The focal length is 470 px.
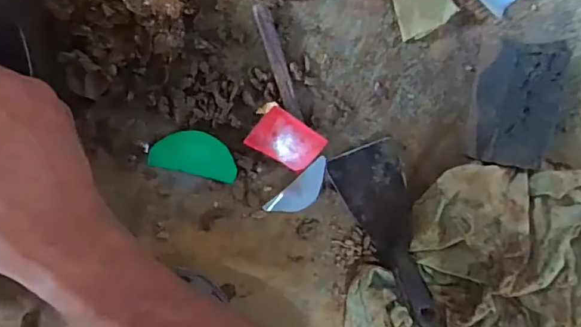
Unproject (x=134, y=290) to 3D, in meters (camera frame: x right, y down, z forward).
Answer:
(-0.081, 0.065, 0.243)

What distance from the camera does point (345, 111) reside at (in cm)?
47.3

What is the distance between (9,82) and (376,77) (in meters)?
0.343

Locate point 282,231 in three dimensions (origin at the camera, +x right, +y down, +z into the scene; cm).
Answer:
(-0.9, 6.8, 48.3)

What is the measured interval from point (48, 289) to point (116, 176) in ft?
0.737

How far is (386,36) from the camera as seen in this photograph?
1.559 ft

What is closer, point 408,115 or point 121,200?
point 121,200

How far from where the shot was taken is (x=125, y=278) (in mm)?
240

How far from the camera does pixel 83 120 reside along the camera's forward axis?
41.5 centimetres

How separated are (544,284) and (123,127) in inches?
16.15

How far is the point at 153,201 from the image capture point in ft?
1.482

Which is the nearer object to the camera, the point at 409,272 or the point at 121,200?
the point at 121,200

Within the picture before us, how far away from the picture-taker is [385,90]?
1.584 feet

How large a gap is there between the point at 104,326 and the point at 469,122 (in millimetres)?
402

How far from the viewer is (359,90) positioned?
478 mm

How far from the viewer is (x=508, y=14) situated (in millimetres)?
496

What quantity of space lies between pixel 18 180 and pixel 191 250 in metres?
0.269

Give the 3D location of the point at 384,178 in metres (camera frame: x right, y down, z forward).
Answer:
(0.093, 0.013, 0.486)

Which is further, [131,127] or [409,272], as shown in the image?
[409,272]

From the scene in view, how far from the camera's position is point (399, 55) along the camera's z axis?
48.1cm

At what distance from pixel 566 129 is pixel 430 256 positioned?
209mm
